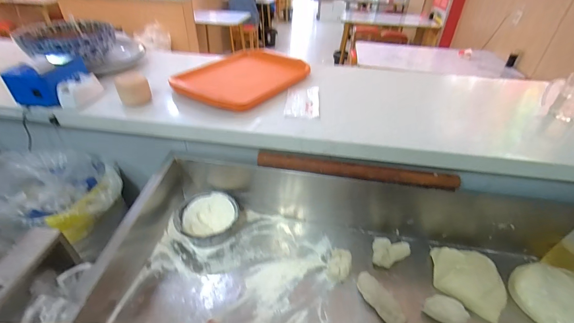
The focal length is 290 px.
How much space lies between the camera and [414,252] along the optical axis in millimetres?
809

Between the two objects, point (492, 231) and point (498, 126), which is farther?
point (498, 126)

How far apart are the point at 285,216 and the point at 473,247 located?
0.524 m

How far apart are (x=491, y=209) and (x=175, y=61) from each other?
1.164m

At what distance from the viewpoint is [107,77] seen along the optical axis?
2.966ft

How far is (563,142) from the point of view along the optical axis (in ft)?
2.742

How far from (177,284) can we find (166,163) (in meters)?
0.313

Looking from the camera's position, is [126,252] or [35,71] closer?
[126,252]

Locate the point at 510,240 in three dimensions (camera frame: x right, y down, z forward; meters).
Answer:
(0.592, 0.210, 0.772)

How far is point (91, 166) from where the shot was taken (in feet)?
2.668

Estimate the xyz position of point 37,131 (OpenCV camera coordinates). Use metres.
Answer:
(-0.718, -0.087, 0.835)

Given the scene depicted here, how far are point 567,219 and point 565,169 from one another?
241 millimetres

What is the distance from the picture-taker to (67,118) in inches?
31.13

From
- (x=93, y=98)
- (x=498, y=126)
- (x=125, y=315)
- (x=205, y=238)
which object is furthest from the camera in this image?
(x=498, y=126)

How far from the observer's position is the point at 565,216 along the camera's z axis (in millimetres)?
681

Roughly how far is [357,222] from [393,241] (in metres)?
0.112

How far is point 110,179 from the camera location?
2.791ft

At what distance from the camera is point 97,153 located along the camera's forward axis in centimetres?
93.3

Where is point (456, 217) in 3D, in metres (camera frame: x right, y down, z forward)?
(0.478, 0.157, 0.820)

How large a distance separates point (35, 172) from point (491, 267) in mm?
1138

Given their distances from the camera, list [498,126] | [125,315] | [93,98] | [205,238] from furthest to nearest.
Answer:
1. [498,126]
2. [93,98]
3. [205,238]
4. [125,315]

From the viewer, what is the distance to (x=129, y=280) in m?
0.681

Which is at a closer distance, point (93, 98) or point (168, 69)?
point (93, 98)
